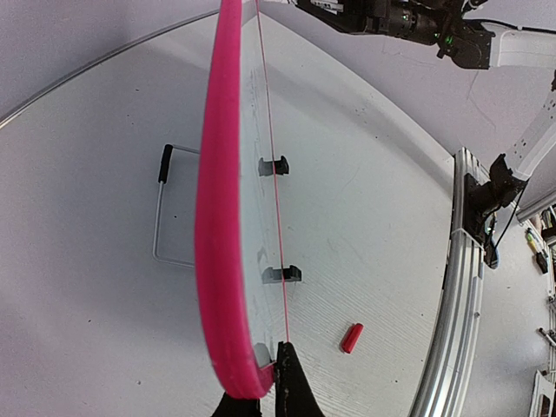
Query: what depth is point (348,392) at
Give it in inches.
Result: approximately 11.9 inches
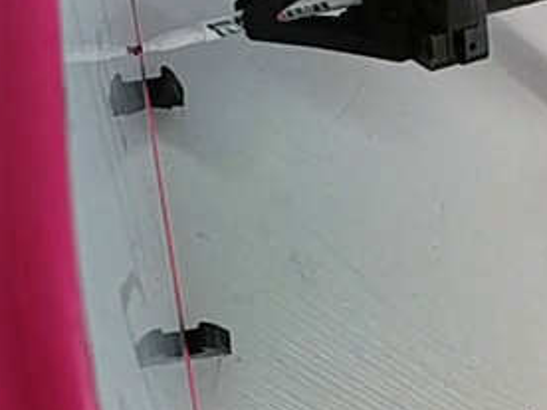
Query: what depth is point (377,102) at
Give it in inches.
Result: approximately 19.5 inches
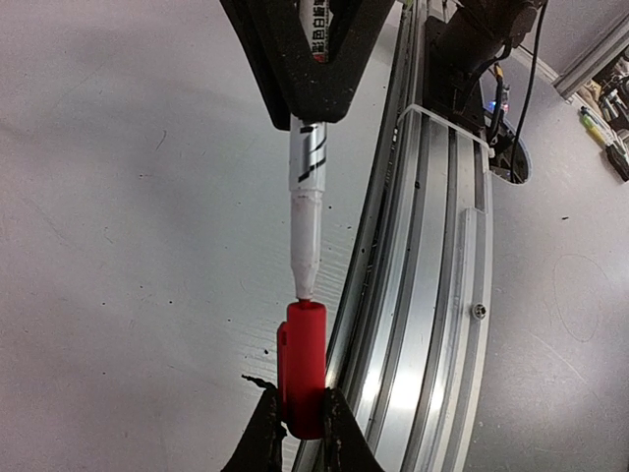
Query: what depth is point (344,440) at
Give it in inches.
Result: approximately 2.5 inches
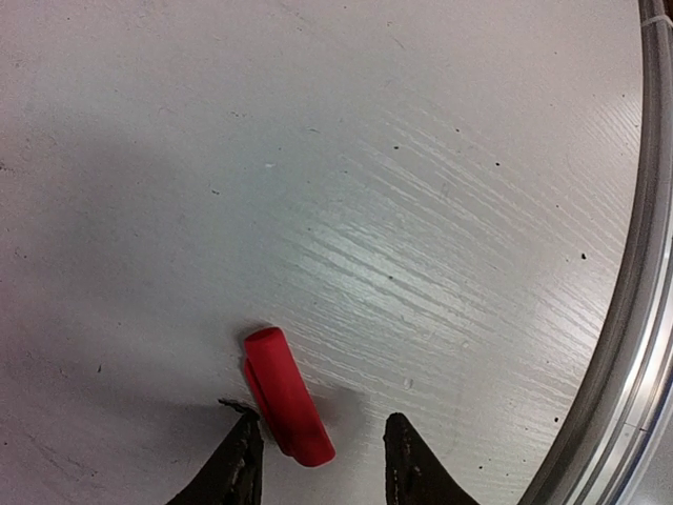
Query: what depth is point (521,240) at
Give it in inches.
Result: approximately 4.6 inches
